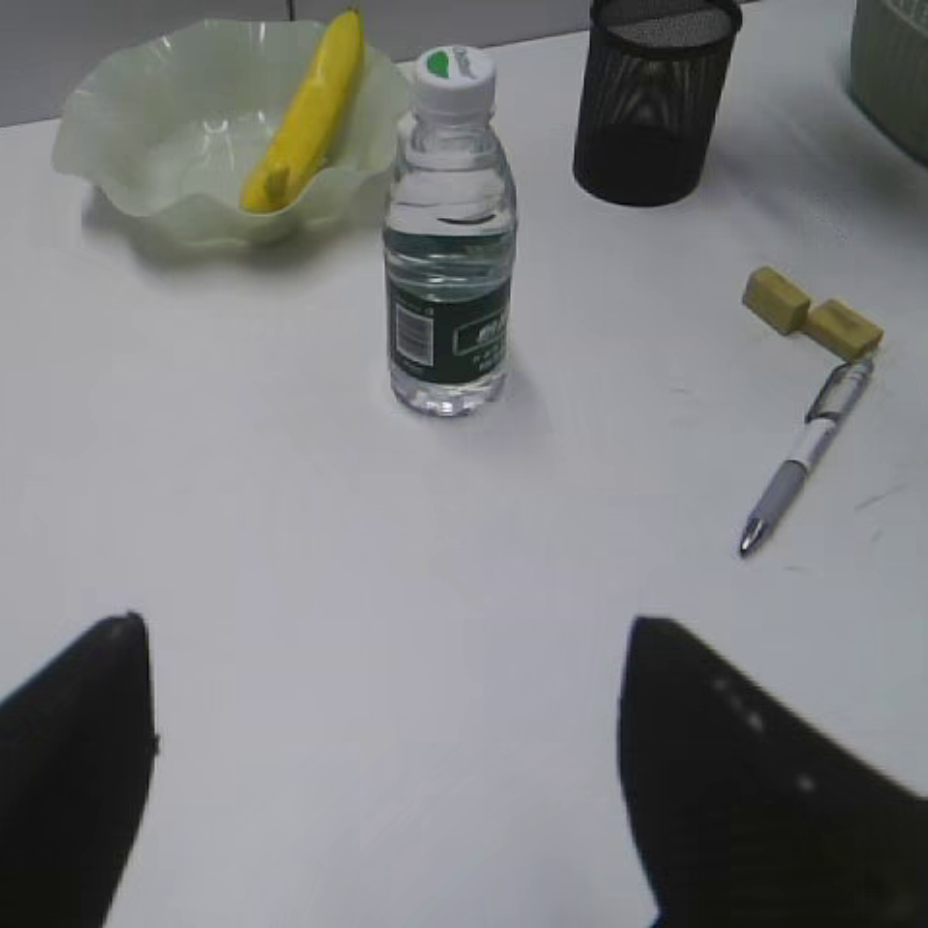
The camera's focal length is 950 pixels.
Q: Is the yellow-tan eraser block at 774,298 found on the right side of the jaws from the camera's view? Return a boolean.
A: true
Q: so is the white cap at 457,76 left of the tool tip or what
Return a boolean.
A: false
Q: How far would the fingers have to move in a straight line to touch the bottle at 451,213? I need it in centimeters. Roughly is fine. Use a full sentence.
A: From the fingertips, the distance to the bottle at 451,213 comes to 29 cm.
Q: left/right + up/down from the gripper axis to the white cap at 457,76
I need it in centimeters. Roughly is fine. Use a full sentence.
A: The sideways and vertical offset from the gripper's axis to the white cap at 457,76 is 3 cm right and 7 cm up.
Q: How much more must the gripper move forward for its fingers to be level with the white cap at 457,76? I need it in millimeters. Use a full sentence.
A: The remaining forward travel before the fingers are even with the white cap at 457,76 is 281 mm.
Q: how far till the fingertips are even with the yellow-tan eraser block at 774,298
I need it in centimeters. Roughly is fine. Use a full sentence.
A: Looking down the gripper's axis, the fingertips are behind the yellow-tan eraser block at 774,298 by 38 cm.
